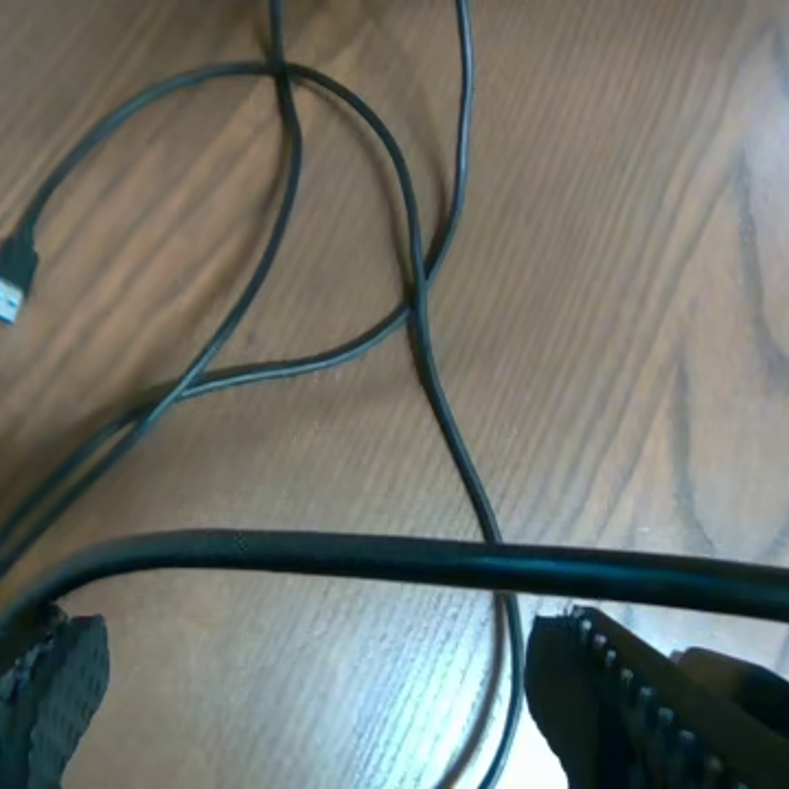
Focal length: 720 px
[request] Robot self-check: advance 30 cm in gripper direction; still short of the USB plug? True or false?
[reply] false
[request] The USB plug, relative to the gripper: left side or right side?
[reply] left
